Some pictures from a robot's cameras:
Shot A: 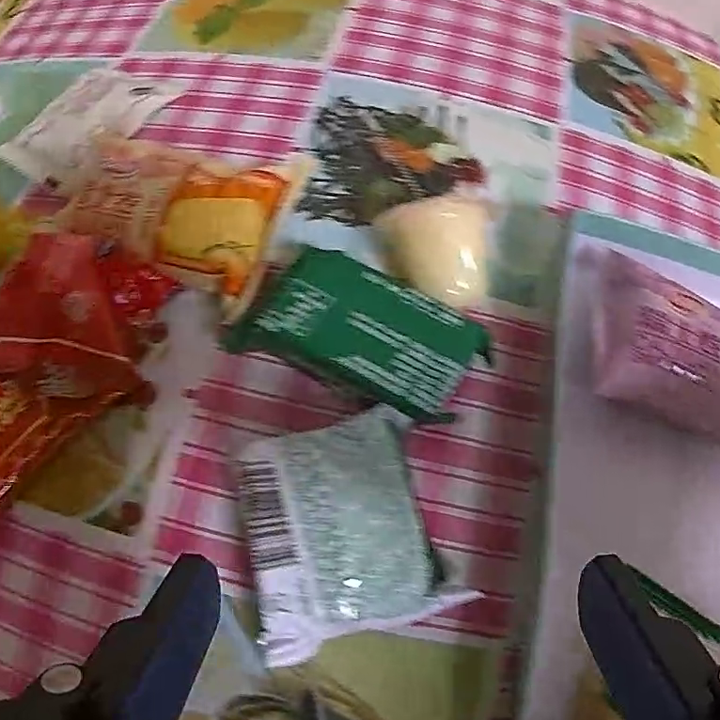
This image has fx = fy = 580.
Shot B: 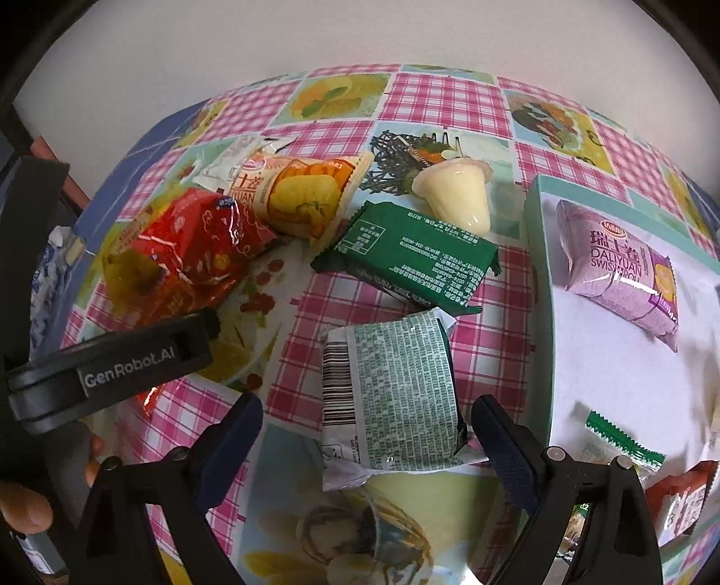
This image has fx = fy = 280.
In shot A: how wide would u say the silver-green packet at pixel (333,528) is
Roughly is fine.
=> 5 centimeters.
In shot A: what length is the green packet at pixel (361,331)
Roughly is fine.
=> 7 centimeters.
